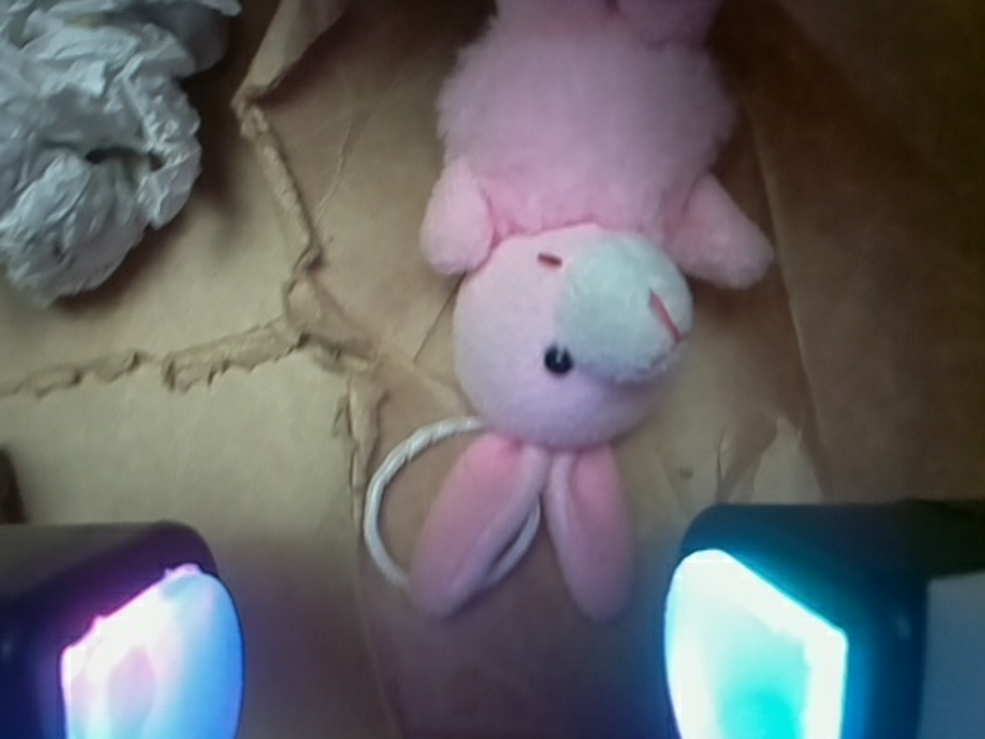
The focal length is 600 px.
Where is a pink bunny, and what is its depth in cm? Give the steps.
Pixel: (586, 117)
Edges: (428, 258), (764, 269)
Size in the image = √((764 − 428)² + (269 − 258)²) = 336 px
Real size ≈ 5.2 cm
Distance = focal length × real size ÷ size in the image = 600 × 5.2 ÷ 336 = 9.3 cm
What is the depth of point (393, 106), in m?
0.109
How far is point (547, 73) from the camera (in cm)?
9.0
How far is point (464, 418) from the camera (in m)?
0.102
